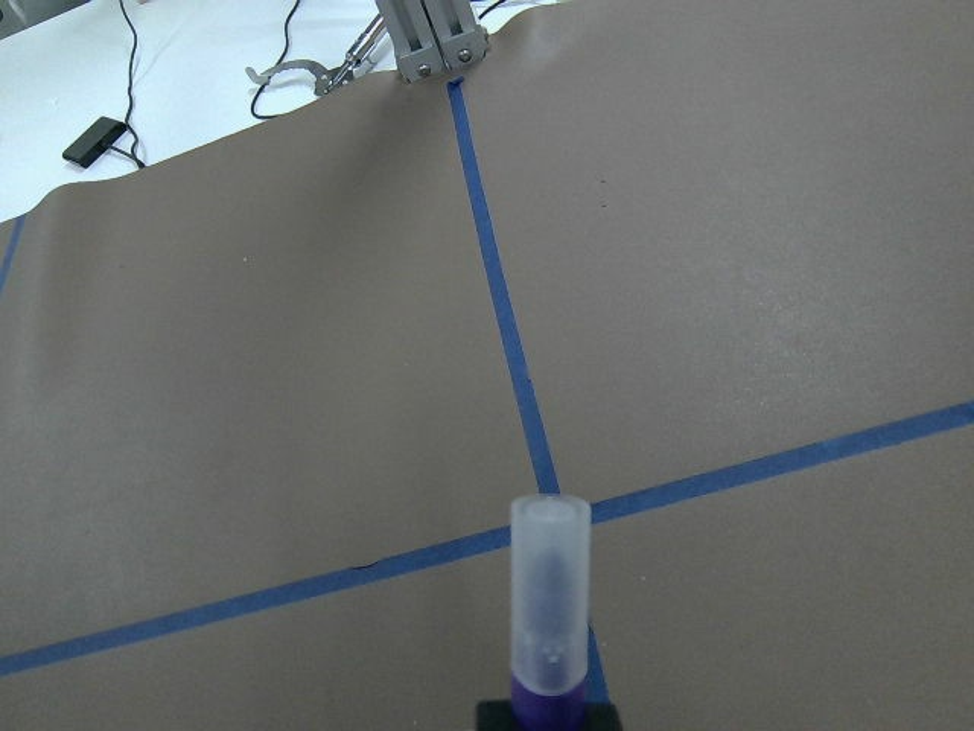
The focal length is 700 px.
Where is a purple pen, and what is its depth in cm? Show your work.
Position in the image: (550, 524)
Edges: (512, 612), (588, 612)
Span in the image = 588 - 512 = 76 px
Real span ≈ 1.5 cm
Distance = focal length * real span / span in the image = 700 * 1.5 / 76 = 13.8 cm
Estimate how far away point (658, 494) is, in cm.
31.9
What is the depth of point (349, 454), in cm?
37.8
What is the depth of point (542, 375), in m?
0.371
